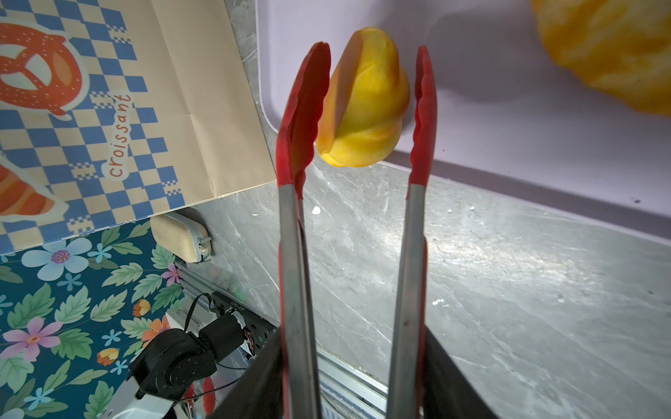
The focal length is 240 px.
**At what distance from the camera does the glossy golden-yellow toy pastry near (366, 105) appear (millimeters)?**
132

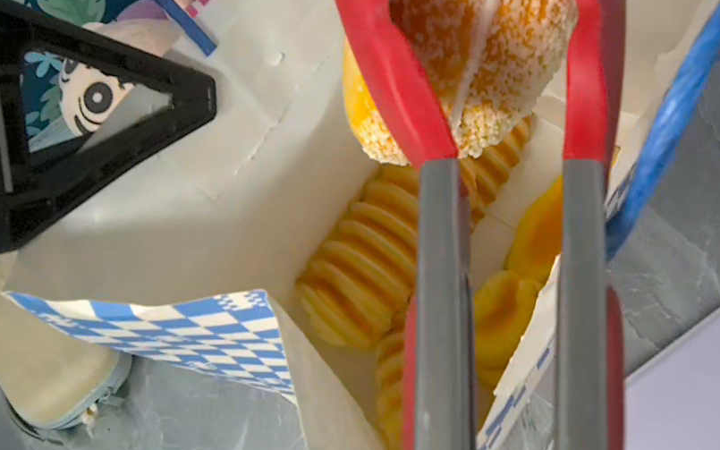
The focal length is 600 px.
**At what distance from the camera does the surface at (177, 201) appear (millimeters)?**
246

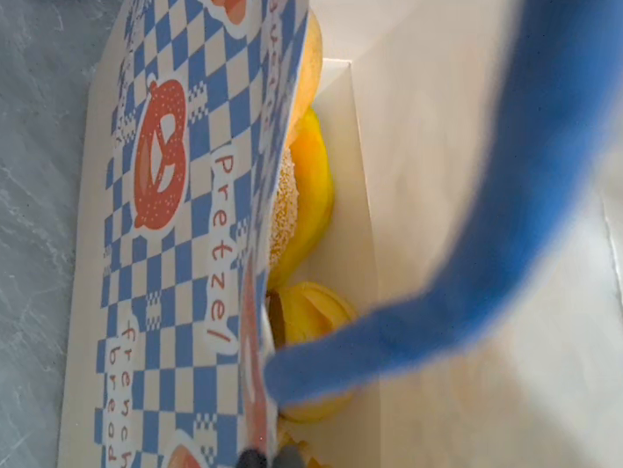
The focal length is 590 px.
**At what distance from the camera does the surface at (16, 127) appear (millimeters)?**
337

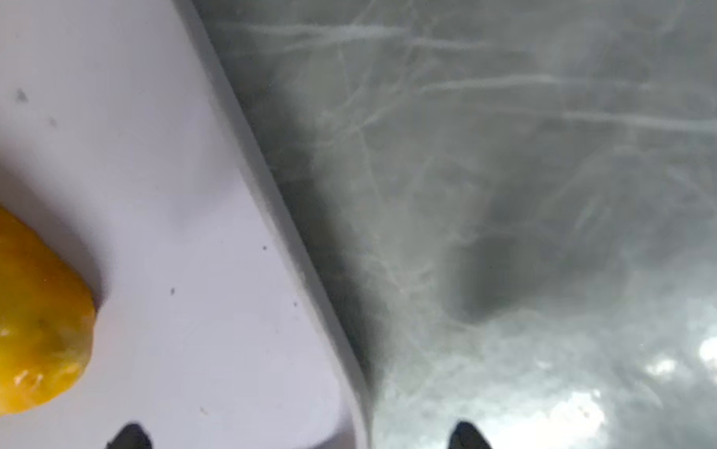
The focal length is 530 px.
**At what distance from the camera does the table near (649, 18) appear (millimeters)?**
90

